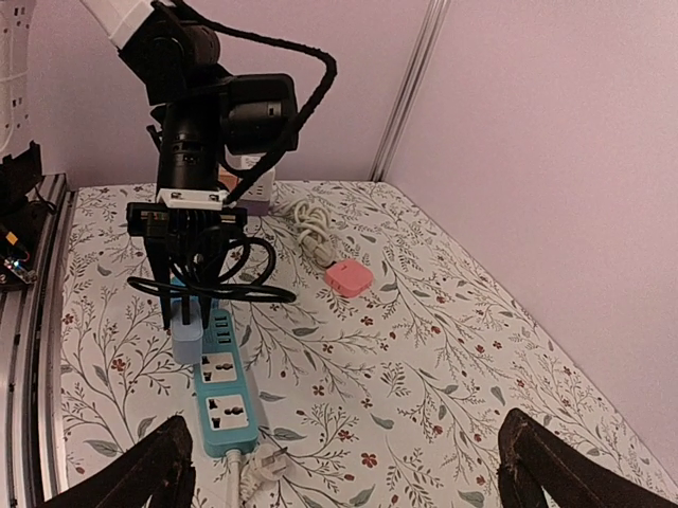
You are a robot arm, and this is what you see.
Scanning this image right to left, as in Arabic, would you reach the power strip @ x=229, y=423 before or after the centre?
After.
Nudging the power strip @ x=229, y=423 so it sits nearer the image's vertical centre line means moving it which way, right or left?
Right.
